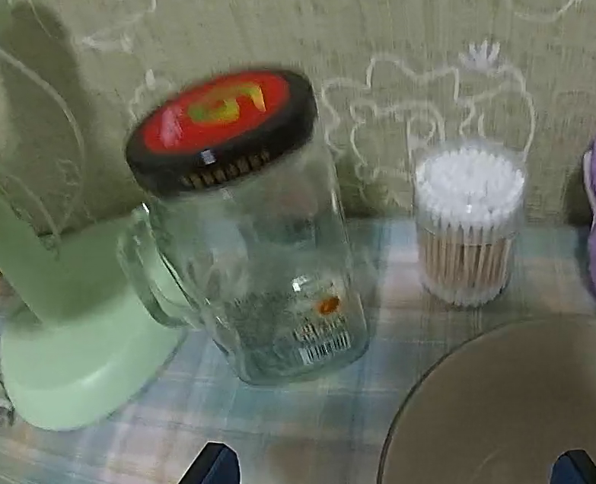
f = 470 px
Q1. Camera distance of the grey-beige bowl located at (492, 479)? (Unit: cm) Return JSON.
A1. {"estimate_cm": 14.6}

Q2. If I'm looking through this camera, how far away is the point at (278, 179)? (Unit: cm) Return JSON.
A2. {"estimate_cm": 15.7}

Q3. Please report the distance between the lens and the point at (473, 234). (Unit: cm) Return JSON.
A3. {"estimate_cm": 20.6}

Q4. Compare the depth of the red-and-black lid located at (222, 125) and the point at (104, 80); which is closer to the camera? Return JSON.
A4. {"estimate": "red-and-black lid located at (222, 125)"}

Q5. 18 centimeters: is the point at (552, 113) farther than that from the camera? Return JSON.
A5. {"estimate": true}

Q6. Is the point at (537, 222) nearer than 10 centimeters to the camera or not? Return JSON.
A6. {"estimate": false}

